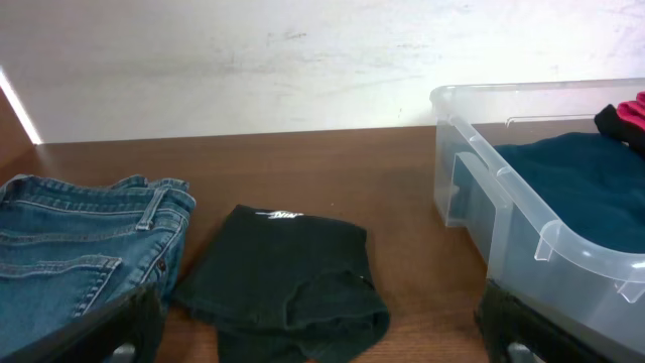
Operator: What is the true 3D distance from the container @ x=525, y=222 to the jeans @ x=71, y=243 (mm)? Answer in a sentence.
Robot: The actual distance between the container @ x=525, y=222 and the jeans @ x=71, y=243 is close to 396 mm.
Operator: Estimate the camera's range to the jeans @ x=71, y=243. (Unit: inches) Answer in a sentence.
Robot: The camera sees the jeans @ x=71, y=243 at a depth of 12.7 in.
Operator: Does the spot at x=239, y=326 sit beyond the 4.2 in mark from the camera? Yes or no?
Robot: yes
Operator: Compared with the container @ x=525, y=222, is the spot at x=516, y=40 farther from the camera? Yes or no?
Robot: yes
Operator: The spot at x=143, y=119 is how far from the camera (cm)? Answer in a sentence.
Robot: From the lens, the spot at x=143, y=119 is about 59.4 cm away.
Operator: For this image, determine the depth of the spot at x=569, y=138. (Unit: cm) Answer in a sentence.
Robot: From the lens, the spot at x=569, y=138 is about 35.9 cm away.
